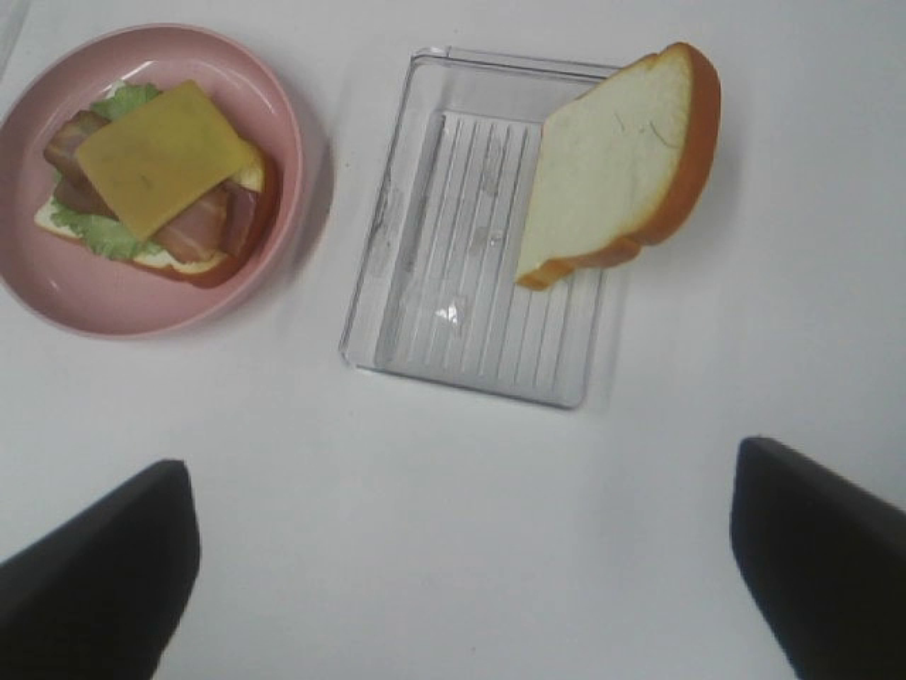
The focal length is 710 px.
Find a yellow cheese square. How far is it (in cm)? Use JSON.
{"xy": [162, 155], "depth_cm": 43.1}
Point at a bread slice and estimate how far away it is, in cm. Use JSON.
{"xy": [627, 149], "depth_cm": 34.8}
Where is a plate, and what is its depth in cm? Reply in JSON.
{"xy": [89, 293], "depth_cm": 44.5}
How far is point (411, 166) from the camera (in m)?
0.449
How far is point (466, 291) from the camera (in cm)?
43.0
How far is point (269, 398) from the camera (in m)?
0.425
